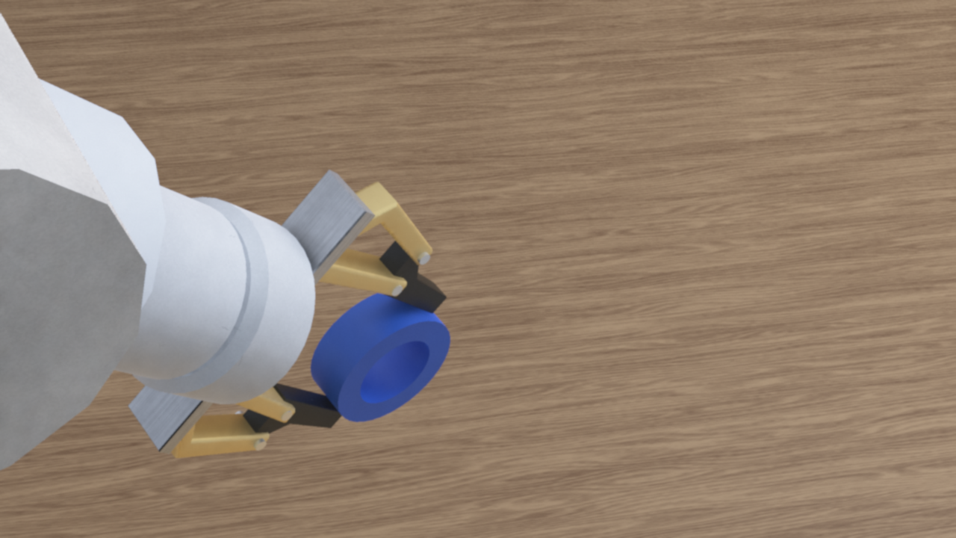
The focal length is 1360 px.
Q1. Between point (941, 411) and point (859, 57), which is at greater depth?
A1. point (859, 57)

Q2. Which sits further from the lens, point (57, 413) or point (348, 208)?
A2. point (348, 208)

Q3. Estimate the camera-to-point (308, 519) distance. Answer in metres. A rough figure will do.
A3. 1.6

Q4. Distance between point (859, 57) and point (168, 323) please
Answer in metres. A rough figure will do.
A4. 1.9

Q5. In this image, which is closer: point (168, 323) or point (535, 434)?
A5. point (168, 323)

